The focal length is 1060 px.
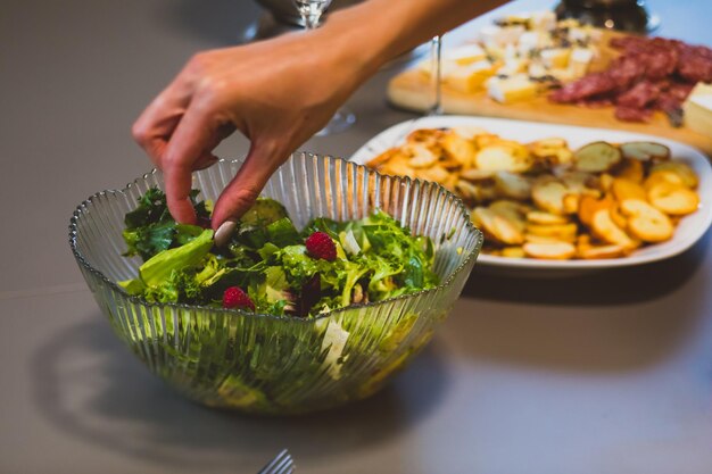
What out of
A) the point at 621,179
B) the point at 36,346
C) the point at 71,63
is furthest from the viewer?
the point at 71,63

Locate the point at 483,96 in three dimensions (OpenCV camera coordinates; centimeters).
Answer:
(18, -20, 147)

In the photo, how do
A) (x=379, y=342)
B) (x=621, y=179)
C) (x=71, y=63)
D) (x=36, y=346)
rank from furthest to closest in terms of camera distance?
(x=71, y=63) → (x=621, y=179) → (x=36, y=346) → (x=379, y=342)

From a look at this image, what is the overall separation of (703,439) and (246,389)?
373 mm

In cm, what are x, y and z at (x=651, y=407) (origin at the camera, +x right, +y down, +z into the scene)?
(25, 14, 90)

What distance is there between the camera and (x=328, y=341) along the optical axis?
0.76m

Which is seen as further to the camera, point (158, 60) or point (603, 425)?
point (158, 60)

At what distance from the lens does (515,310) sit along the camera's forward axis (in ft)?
3.37

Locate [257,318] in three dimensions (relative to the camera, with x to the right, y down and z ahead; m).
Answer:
(-0.07, 0.06, 0.74)

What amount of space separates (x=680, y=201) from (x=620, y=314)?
6.3 inches

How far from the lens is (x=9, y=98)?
145 cm

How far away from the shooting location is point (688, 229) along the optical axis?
1.07 metres

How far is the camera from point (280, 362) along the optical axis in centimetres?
77

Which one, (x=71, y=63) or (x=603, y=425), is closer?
(x=603, y=425)

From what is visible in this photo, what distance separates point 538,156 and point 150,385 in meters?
0.54

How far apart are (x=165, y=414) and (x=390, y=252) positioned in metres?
0.23

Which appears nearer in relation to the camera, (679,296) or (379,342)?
(379,342)

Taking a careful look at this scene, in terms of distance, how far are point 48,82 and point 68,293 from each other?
0.56 m

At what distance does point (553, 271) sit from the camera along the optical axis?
40.3 inches

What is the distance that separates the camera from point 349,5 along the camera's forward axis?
1.55m

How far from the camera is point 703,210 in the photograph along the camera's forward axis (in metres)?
1.10

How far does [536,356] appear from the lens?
3.16 ft

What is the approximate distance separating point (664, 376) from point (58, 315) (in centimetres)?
56
